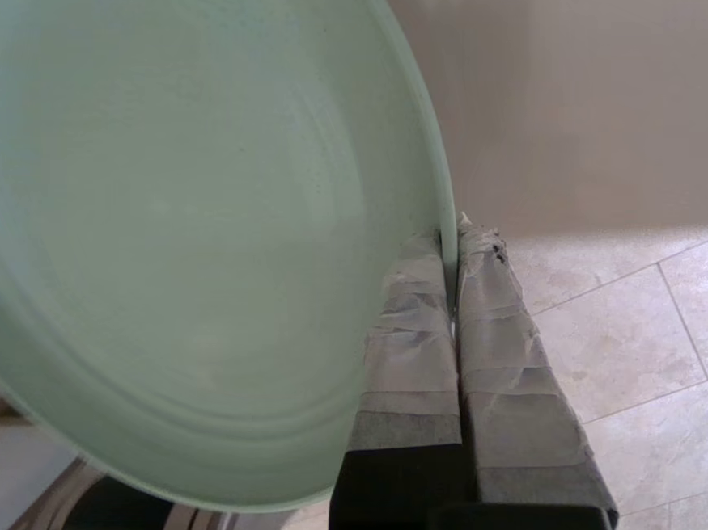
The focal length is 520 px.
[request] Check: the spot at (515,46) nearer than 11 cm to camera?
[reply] Nope.
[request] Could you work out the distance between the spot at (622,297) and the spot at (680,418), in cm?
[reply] They're about 36.7 cm apart.
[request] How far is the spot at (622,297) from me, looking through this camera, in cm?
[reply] Looks like 108.1 cm.
